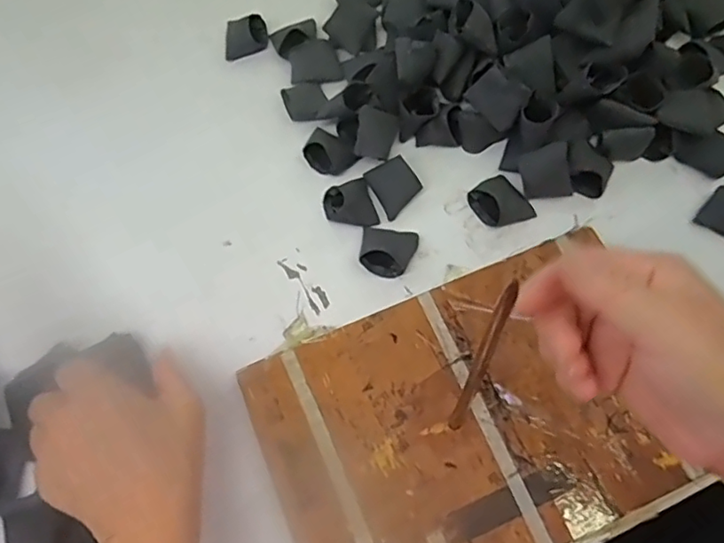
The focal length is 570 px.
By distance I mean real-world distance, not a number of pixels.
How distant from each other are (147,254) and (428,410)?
238mm

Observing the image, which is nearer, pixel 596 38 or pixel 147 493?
pixel 147 493

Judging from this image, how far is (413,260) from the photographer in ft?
1.39

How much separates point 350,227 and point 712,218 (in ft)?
0.88

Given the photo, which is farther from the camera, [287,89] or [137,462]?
[287,89]

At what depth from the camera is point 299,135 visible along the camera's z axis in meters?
0.47

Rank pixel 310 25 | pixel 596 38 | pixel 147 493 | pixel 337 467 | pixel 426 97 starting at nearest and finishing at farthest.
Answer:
pixel 147 493 < pixel 337 467 < pixel 596 38 < pixel 426 97 < pixel 310 25

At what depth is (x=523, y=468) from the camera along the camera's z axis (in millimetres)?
352

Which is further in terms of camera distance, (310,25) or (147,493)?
(310,25)

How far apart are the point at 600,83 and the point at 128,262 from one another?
373 mm

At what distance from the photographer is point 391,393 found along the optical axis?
0.37 metres

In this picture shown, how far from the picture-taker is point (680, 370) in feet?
0.72

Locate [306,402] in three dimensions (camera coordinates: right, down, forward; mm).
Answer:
(-36, 85, 373)

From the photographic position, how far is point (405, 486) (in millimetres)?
351

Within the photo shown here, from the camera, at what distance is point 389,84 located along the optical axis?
1.474 ft

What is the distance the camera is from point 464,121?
0.44 m

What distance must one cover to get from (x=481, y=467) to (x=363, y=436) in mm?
76

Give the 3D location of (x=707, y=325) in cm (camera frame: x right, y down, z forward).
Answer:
(13.7, 2.1, 22.2)

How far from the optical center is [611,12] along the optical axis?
400 mm

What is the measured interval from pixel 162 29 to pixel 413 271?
35.5 centimetres

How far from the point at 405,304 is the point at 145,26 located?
0.40 m

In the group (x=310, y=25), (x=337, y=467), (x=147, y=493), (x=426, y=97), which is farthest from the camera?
(x=310, y=25)

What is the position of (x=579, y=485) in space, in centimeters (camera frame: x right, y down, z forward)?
(13.4, 13.2, 34.7)
